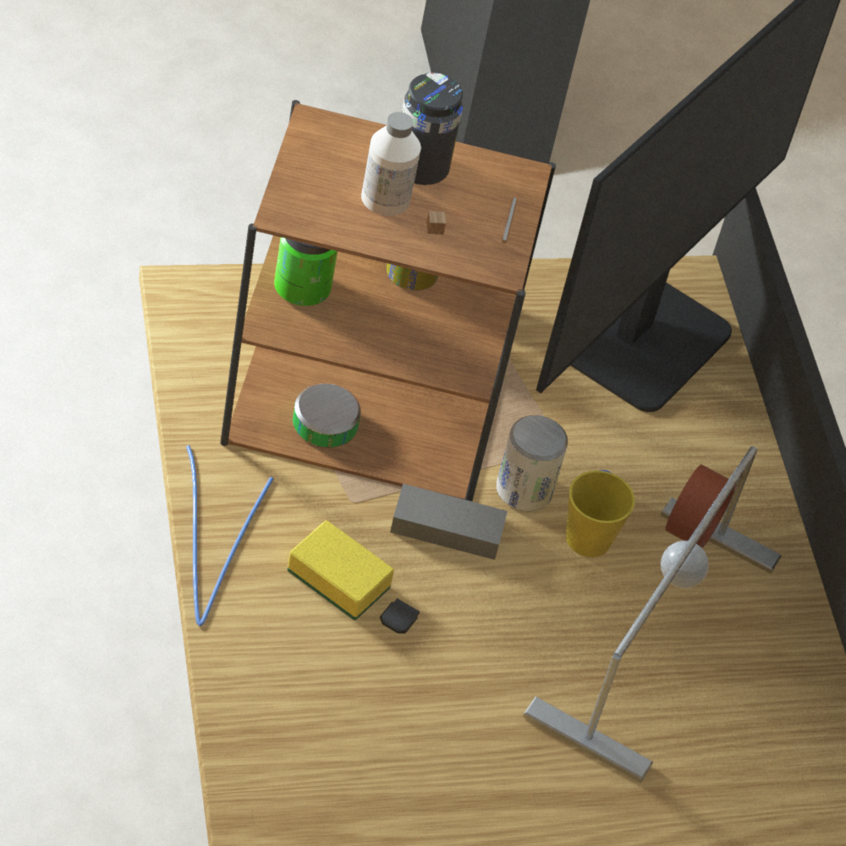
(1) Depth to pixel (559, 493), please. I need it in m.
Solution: That's 3.19 meters.
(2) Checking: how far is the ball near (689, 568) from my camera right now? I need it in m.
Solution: That's 2.94 meters.
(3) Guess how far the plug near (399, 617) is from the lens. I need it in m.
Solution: I'd estimate 3.02 meters.
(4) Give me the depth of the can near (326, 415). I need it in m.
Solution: Depth: 3.17 meters.
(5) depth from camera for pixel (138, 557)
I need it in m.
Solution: I'd say 3.93 meters.
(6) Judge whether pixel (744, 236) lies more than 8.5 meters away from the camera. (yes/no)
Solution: No.
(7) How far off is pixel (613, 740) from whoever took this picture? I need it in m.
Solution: Estimated at 2.94 meters.
